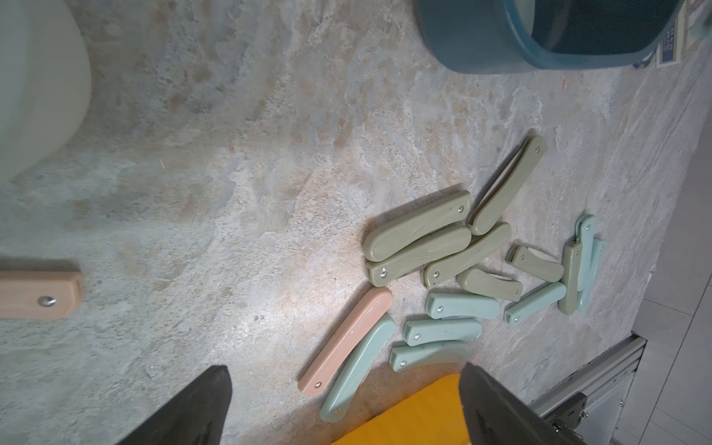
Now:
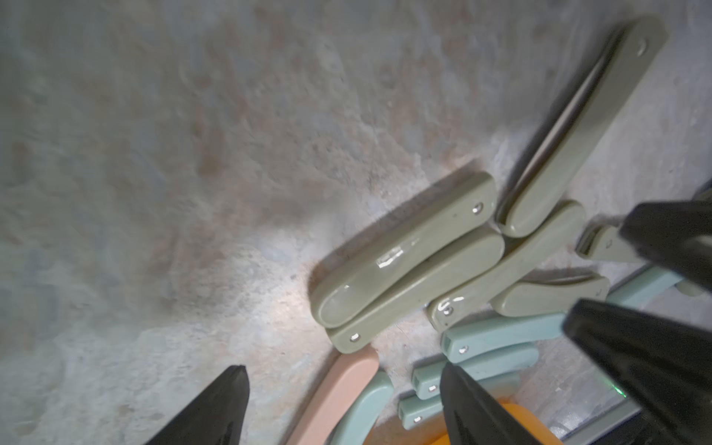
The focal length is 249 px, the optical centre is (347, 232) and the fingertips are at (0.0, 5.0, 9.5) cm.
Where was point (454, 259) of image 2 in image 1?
[444, 237]
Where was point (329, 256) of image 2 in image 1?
[379, 216]
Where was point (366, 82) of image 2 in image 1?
[420, 126]
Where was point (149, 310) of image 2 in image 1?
[275, 218]
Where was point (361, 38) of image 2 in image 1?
[422, 105]
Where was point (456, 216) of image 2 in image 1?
[450, 209]
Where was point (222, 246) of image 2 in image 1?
[329, 190]
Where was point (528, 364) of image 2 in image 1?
[475, 336]
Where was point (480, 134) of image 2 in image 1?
[465, 169]
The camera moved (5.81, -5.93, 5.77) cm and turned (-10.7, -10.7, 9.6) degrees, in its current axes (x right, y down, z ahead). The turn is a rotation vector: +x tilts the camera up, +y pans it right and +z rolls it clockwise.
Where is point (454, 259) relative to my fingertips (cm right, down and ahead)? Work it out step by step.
Match in image 1: (444, 237)
Lens distortion: small
Without the rotation = (444, 237) rotated by (10.7, 10.7, -9.6) degrees = (500, 166)
Shift in y = 166 − 259 = -93 px
Pixels from centre = 166 − 232 = -66 px
Depth = (focal length × move down − pixels from centre × move ahead) / shift = (249 × (-5.93) − (-66) × 5.77) / (-93) = (-1476.57 − (-380.82)) / (-93) = -1095.75 / (-93) = 11.8 cm
Right of the camera = (x − centre x) × depth / focal length = (454 − 347) × 11.8 / 249 = 5.1 cm
Down from the camera = (y − centre y) × depth / focal length = (259 − 232) × 11.8 / 249 = 1.3 cm
From the fingertips = (right, down, depth) − fingertips = (5.1, 1.3, 11.8) − (0.0, 5.0, 9.5) = (5.1, -3.7, 2.3) cm
Between the fingers? no
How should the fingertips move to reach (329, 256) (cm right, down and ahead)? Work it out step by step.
Match in image 1: (379, 216)
Lens distortion: small
Without the rotation = (379, 216) rotated by (10.7, 10.7, -9.6) degrees = (422, 157)
Shift in y = 157 − 256 = -99 px
Pixels from centre = 157 − 232 = -75 px
Depth = (focal length × move down − pixels from centre × move ahead) / shift = (249 × (-5.93) − (-75) × 5.77) / (-99) = (-1476.57 − (-432.75)) / (-99) = -1043.82 / (-99) = 10.5 cm
Right of the camera = (x − centre x) × depth / focal length = (329 − 347) × 10.5 / 249 = -0.8 cm
Down from the camera = (y − centre y) × depth / focal length = (256 − 232) × 10.5 / 249 = 1.0 cm
From the fingertips = (right, down, depth) − fingertips = (-0.8, 1.0, 10.5) − (0.0, 5.0, 9.5) = (-0.8, -4.0, 1.0) cm
Between the fingers? no
